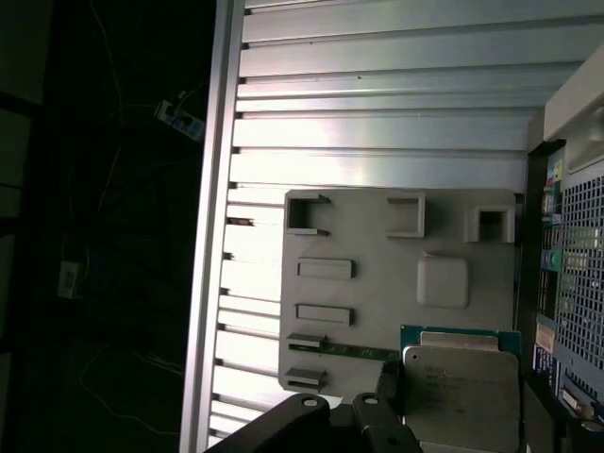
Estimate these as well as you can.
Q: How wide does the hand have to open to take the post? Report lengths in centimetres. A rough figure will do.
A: About 3 centimeters, judging by the image.
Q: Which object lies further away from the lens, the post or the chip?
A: It would be the post.
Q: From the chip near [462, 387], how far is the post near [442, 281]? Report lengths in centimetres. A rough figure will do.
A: Somewhere around 7 centimeters.
